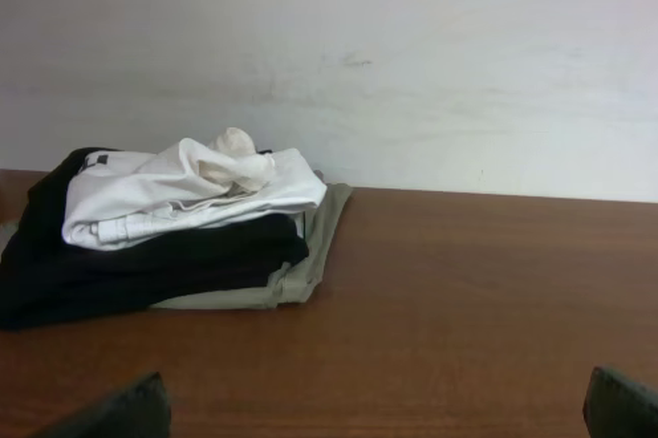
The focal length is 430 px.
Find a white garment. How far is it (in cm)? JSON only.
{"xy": [142, 194], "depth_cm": 35.5}
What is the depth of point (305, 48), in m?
0.546
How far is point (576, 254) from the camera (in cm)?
49.9
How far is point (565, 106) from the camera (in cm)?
57.6
